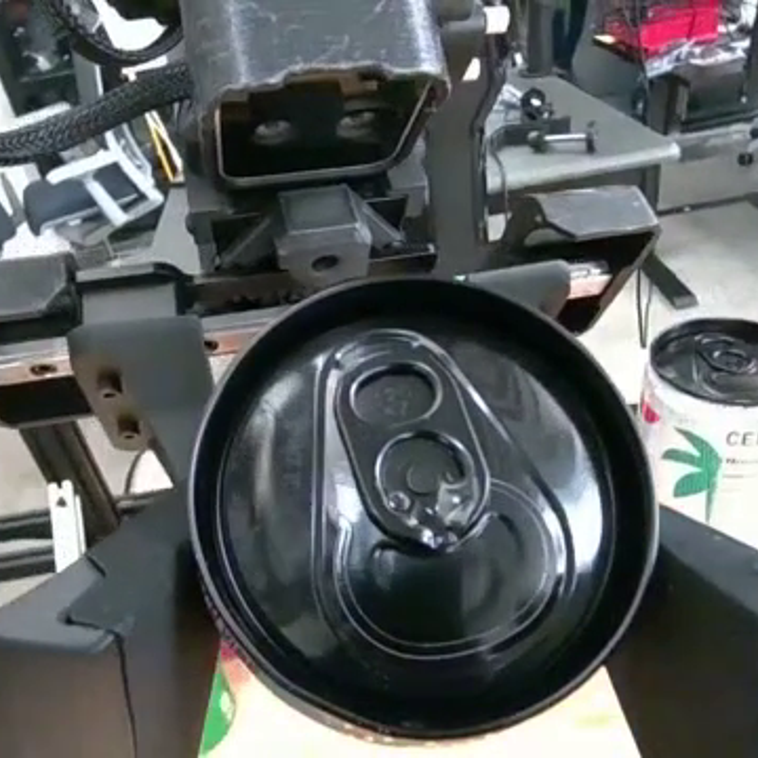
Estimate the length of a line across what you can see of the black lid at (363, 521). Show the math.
Real size ≈ 5.3 cm
Opposite edges: (200, 563), (641, 452)
Size in the image = √((641 - 200)² + (563 - 452)²) = 455 px
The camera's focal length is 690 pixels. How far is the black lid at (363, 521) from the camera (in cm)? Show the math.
Depth = focal length · real size / size in the image = 690 · 5.3 / 455 = 8.0 cm
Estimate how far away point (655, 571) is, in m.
0.077
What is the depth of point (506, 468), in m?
0.083
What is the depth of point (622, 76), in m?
2.586
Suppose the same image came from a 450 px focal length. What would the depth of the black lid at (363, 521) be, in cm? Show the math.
Depth = focal length · real size / size in the image = 450 · 5.3 / 455 = 5.2 cm
